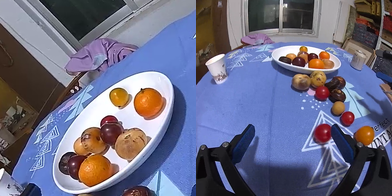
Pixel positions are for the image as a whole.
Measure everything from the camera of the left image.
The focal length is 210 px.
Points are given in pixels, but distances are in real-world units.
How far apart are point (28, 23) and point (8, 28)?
18.3cm

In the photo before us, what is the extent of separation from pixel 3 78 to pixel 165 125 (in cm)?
125.6

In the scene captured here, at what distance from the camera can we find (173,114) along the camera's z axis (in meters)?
0.300

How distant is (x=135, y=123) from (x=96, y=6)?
1.360 meters

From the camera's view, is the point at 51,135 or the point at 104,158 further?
the point at 51,135

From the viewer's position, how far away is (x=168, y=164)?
23.6cm

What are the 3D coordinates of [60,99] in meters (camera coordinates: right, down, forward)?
(-0.235, 0.010, 1.304)

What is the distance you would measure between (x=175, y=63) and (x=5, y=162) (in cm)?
153.1

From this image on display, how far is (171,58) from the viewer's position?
42.8cm

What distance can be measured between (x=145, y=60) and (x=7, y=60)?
115.5 centimetres

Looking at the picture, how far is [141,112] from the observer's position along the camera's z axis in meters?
0.314

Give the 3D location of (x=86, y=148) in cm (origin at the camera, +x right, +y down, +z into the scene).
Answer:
(-1.9, 8.1, 33.2)

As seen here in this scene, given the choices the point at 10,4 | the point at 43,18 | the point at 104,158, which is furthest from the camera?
the point at 43,18

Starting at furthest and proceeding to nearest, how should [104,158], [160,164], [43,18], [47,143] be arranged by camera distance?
[43,18], [47,143], [104,158], [160,164]

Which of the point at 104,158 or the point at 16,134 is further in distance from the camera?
the point at 16,134

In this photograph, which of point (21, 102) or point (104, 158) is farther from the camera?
point (21, 102)

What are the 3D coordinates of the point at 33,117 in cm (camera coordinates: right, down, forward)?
(-44.5, 12.6, 137.4)

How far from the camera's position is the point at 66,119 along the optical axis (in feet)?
2.025

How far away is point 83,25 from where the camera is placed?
62.43 inches

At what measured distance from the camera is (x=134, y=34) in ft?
4.591

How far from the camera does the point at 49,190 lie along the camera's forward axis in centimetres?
39.8

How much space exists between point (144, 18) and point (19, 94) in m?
0.968

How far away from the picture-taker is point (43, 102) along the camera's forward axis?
4.817 feet
